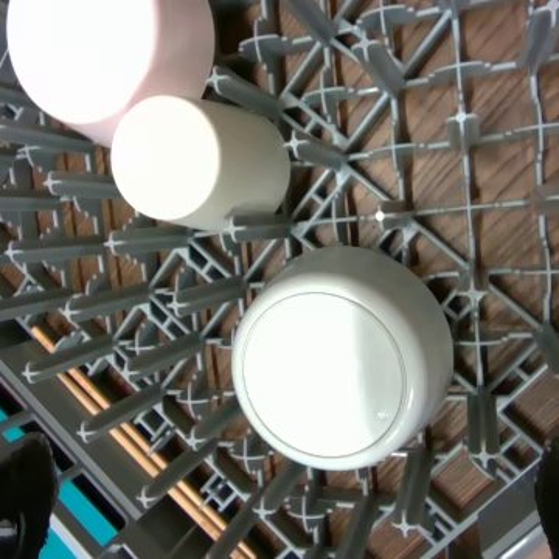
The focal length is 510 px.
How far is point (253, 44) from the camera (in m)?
0.305
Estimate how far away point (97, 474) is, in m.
0.339
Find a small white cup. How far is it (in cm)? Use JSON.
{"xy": [197, 156], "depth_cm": 22.7}
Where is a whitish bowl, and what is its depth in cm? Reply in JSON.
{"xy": [337, 365], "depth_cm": 23.6}
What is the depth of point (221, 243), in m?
0.329
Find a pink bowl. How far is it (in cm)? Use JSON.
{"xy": [104, 55], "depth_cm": 25.8}
